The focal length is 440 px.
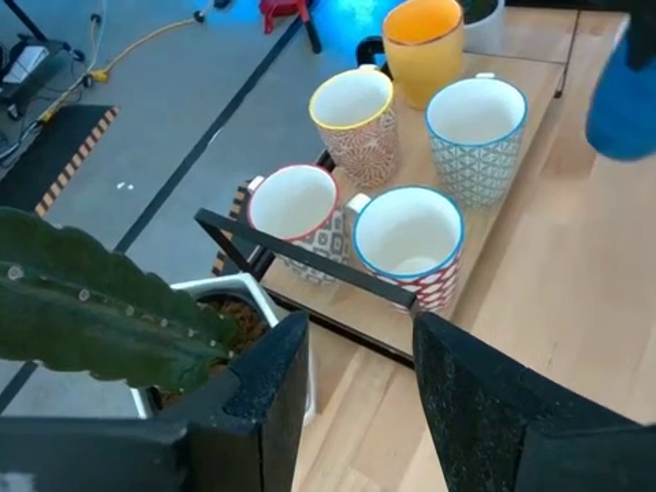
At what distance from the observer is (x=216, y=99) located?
236.0 centimetres

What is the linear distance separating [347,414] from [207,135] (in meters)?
2.022

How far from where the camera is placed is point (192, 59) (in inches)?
104.05

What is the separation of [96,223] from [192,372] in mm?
2044

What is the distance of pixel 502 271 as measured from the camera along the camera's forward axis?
1.548 feet

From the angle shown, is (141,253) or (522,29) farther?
(141,253)

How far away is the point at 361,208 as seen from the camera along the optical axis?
0.395 m

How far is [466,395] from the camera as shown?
0.248 ft

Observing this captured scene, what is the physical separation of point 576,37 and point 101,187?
218.5cm

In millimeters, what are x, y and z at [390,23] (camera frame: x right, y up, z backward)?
(70, 253, -505)

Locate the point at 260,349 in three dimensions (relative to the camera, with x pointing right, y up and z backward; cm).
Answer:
(-1.3, -1.9, -8.2)

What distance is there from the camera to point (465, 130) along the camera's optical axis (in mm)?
419

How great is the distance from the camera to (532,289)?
45.4 cm

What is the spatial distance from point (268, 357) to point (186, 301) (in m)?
0.249

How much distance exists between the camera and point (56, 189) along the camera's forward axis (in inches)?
88.41

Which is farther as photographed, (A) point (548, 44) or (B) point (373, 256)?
(A) point (548, 44)

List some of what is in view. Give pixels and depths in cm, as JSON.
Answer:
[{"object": "orange mug", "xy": [422, 38], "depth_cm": 51.1}]

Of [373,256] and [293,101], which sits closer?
[373,256]
